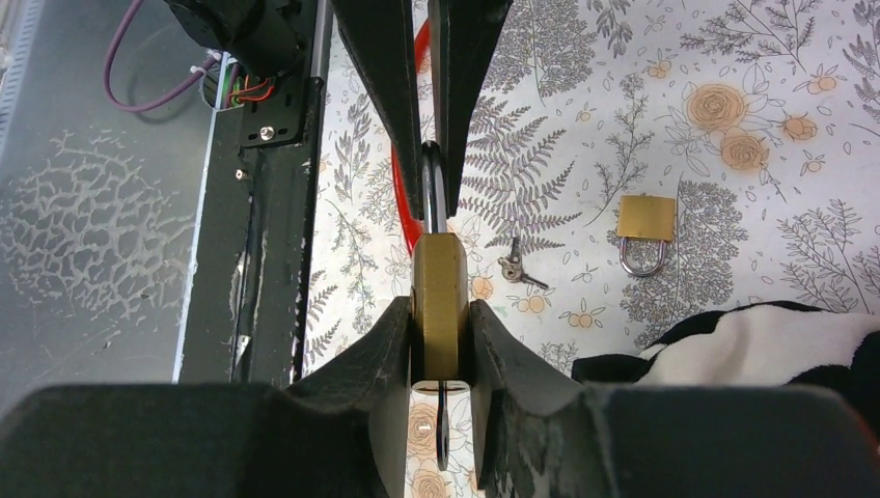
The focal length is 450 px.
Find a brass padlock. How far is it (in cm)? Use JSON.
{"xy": [645, 222], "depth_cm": 31.4}
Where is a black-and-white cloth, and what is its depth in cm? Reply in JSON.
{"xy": [777, 342], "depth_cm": 22.7}
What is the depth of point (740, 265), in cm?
30.2
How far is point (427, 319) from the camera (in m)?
0.115
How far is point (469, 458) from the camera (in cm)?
32.3
